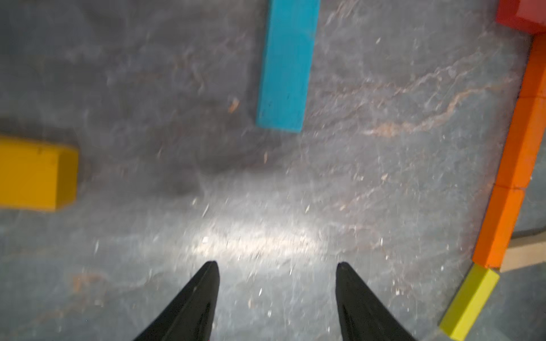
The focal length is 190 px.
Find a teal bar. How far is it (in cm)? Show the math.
Position in the image: (284, 64)
Endpoints: (262, 60), (310, 66)
Apparent size = sqrt((310 - 262)^2 + (66 - 60)^2) = 48 px
Physical size ≈ 3.1 cm
Distance = focal length * physical size / apparent size = 190 * 3.1 / 48 = 12.3 cm
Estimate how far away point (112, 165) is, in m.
0.113
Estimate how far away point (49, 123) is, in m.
0.101
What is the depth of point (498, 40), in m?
0.181
